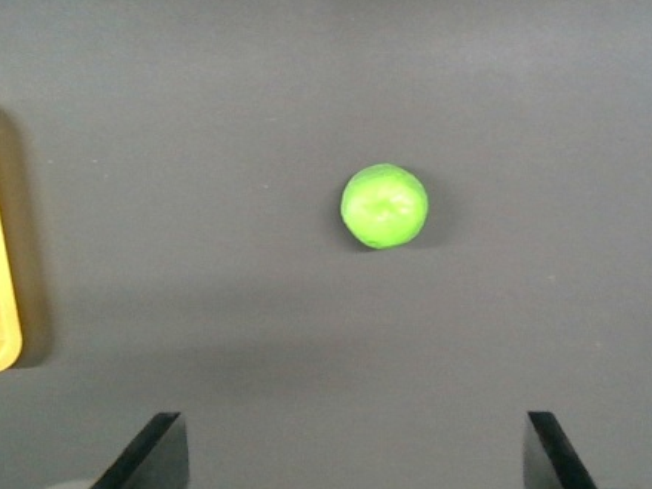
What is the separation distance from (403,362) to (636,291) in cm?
24.2

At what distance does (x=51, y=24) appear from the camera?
0.545 m

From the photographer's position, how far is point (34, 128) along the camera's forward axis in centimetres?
56.7

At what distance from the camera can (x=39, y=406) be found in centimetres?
63.1

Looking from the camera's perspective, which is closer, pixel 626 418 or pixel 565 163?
pixel 565 163

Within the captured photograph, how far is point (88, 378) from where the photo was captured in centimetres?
61.8

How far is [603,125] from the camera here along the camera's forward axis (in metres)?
0.510

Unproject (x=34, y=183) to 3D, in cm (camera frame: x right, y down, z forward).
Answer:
(-28.0, -6.0, 57.9)

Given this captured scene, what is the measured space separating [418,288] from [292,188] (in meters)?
0.156

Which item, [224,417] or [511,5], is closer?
[511,5]

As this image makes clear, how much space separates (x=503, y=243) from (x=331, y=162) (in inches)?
7.22

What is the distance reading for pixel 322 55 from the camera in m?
0.524

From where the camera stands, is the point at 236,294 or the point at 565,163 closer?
the point at 565,163

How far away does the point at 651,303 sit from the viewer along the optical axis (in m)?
0.541

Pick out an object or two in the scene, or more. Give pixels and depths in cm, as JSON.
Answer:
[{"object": "apple", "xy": [384, 205], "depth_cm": 47.3}]

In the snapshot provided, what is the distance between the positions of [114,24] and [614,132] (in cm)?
47.3

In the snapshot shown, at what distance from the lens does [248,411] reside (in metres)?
0.608

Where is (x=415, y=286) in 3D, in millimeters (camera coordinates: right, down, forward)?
(89, 41, 562)
